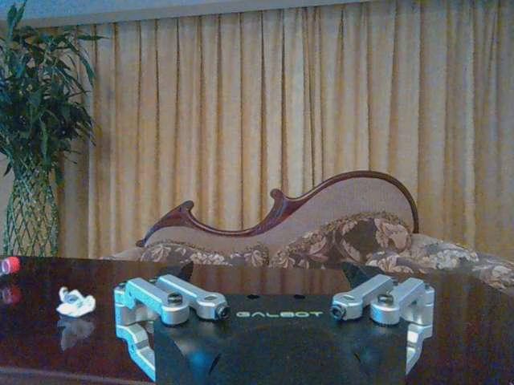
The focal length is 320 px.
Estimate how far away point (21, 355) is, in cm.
36.8
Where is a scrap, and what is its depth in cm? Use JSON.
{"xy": [76, 301], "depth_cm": 46.0}
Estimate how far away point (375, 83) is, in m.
2.337
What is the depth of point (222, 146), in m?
2.497
